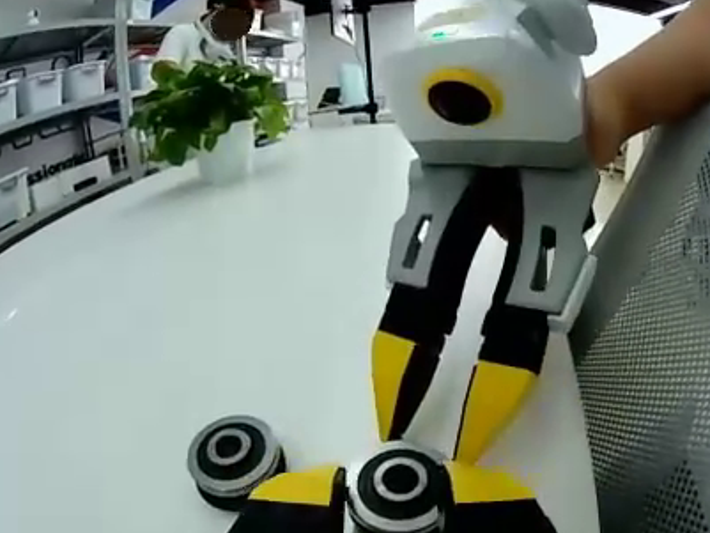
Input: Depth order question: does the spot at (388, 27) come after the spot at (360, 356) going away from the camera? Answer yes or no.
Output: yes
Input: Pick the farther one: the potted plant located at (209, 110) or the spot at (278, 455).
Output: potted plant located at (209, 110)
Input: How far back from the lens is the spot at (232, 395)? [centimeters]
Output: 19.3
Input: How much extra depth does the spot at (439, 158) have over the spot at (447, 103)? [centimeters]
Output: 3.9
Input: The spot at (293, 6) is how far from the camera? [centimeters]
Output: 406.0
